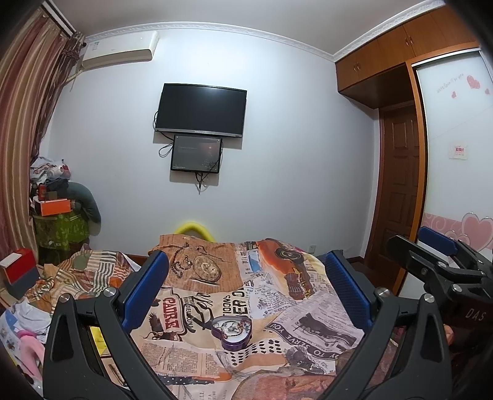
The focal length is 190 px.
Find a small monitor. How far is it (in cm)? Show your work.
Pixel: (196, 152)
Edges: (194, 173), (198, 135)
Span in the image = sqrt((198 - 194)**2 + (173 - 135)**2) = 38 px
Actual span ~ 30.6 cm
Distance from the camera = focal length * actual span / span in the image = 190 * 30.6 / 38 = 153.0 cm
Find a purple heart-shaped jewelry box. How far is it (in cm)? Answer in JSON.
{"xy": [233, 332], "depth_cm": 36.9}
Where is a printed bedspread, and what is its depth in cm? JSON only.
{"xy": [277, 307], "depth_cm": 47.9}
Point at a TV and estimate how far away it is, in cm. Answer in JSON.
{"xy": [202, 109], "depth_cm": 141.2}
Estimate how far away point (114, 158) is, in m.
1.34
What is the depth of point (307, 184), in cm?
179.8
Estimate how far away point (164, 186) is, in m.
1.49
